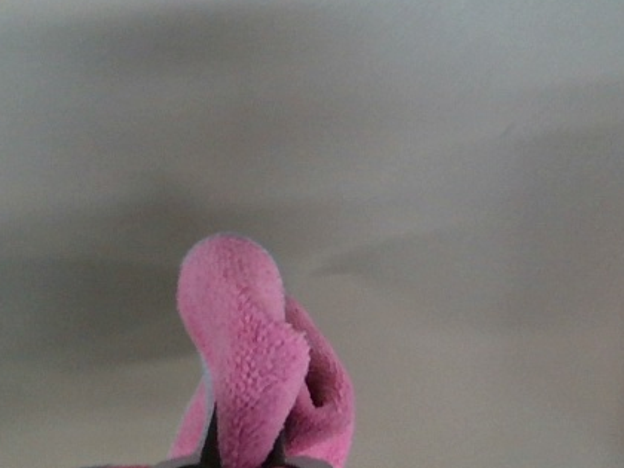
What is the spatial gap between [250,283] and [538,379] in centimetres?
29.3

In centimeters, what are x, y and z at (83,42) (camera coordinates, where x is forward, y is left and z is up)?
(28.7, 11.7, 9.8)

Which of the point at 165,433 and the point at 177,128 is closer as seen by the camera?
the point at 177,128

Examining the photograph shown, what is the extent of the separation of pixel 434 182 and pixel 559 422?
0.650 feet

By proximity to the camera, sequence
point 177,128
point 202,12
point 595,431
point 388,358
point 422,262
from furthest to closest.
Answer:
point 595,431 > point 388,358 > point 422,262 > point 177,128 > point 202,12

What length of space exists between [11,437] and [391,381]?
0.867 ft

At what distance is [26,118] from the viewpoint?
11.90 inches

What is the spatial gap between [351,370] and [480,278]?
101 millimetres

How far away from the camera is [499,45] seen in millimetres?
293

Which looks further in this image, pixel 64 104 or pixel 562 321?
pixel 562 321

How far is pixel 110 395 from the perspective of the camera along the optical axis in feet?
1.242

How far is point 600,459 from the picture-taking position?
1.343ft

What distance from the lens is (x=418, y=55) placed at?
0.294m

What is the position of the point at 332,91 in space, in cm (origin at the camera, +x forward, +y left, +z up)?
(30.1, -1.0, 7.5)

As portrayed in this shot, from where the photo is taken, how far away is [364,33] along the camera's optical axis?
0.289m

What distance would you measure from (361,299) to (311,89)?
0.130m

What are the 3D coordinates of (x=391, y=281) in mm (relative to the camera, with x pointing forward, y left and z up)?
(348, -47, -28)

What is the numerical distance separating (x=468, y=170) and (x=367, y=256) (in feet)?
0.247

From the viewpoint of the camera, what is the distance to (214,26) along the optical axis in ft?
0.937

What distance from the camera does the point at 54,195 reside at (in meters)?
0.321

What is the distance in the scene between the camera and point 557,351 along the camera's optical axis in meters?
0.372

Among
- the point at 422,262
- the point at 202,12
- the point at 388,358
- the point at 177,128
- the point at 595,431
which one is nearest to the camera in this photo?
the point at 202,12
